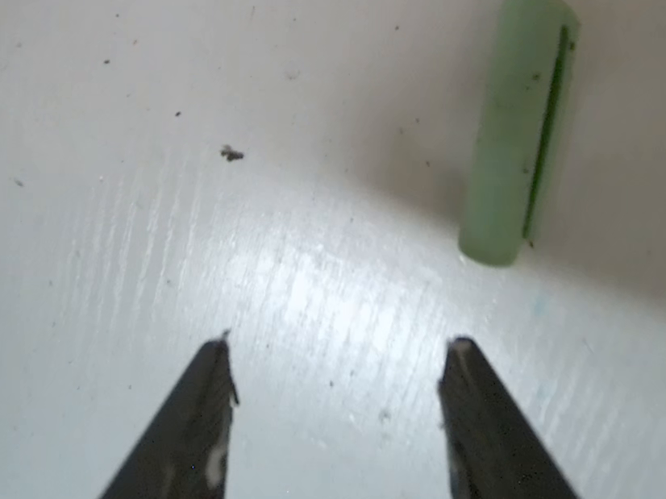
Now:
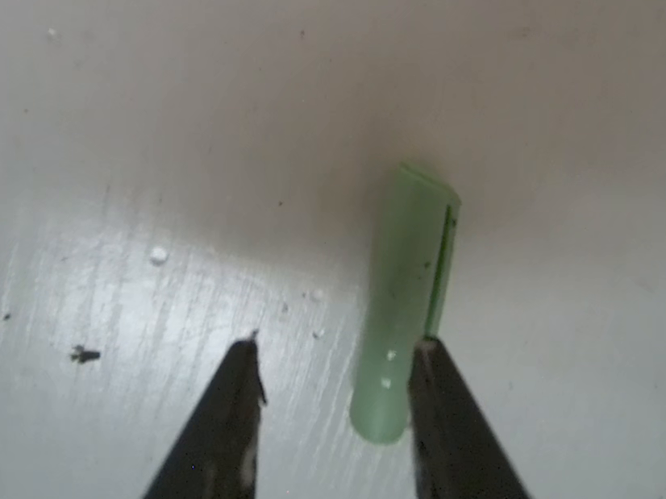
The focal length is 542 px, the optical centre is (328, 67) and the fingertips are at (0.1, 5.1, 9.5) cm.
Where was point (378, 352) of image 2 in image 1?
[488, 165]
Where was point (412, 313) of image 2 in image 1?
[524, 127]
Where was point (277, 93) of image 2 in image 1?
out of view
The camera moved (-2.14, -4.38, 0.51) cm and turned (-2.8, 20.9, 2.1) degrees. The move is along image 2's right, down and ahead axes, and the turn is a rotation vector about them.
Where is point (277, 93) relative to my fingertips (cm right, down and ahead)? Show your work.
In image 1: out of view, so can't triangulate
Depth by eye: about 11.9 cm
Right of the camera = (x - centre x) * depth / focal length = (277 - 328) * 11.9 / 542 = -1.1 cm
Down from the camera = (y - centre y) * depth / focal length = (93 - 67) * 11.9 / 542 = 0.6 cm
Offset = (right, down, depth) - fingertips = (-1.1, 0.6, 11.9) - (0.1, 5.1, 9.5) = (-1.2, -4.5, 2.4) cm
Between the fingers? no
